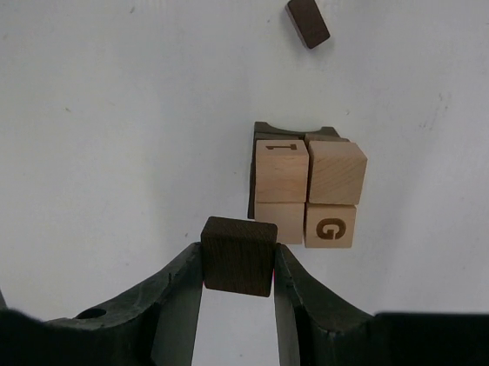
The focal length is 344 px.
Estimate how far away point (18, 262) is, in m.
0.327
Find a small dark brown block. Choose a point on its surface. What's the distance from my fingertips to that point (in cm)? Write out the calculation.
Where the fingertips would meet: pixel (237, 249), depth: about 14.9 cm
Small dark brown block: pixel (306, 21), depth: about 19.8 cm
Ahead = object depth - fingertip depth = 19.8 - 14.9 = 4.9 cm
Right of the fingertips: about 3.8 cm
Down from the fingertips: about -12.7 cm
Straight-line distance = sqrt(ahead^2 + right^2 + down^2) = sqrt(4.9^2 + 3.8^2 + (-12.7)^2) = 14.1 cm
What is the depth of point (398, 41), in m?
0.228
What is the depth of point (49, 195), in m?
0.292
